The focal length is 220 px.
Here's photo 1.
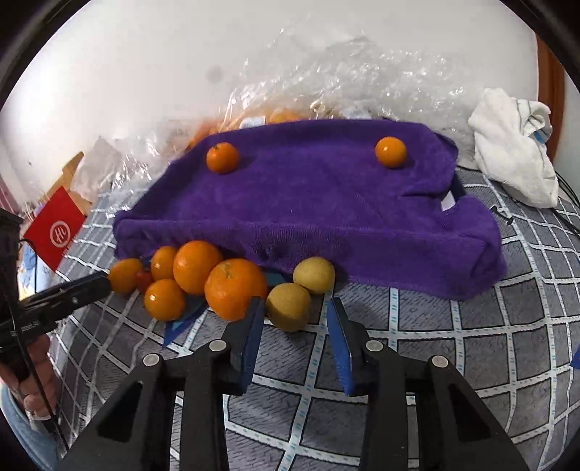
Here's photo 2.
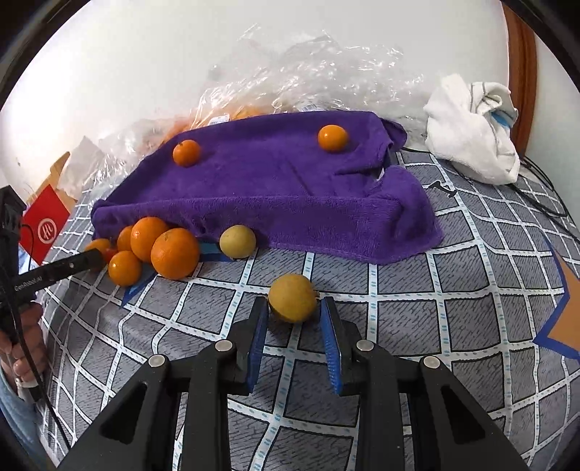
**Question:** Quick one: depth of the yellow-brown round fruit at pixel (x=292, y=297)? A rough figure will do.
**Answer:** ~115mm

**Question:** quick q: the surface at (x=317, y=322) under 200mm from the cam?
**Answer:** yes

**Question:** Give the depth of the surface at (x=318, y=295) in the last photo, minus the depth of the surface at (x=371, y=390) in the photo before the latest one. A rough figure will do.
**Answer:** 69mm

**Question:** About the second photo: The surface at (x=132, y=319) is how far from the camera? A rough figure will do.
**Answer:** ~133mm

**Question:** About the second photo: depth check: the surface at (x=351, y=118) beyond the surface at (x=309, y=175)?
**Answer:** yes

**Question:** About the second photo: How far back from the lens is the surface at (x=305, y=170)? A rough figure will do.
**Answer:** ~220mm

